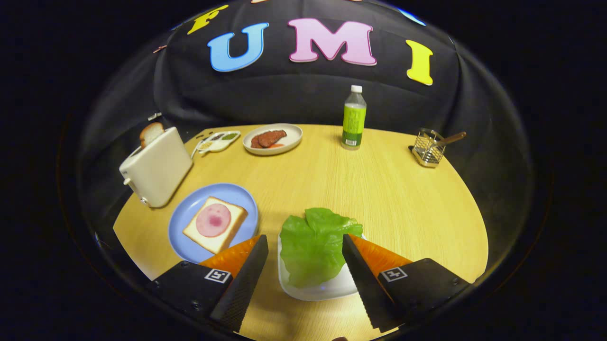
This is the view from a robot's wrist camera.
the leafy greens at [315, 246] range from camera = 199 mm
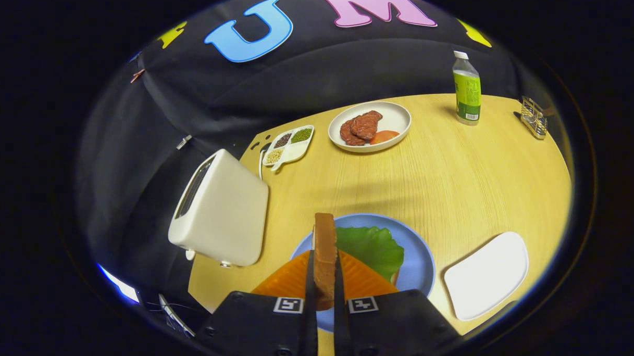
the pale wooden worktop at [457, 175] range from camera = 214 mm
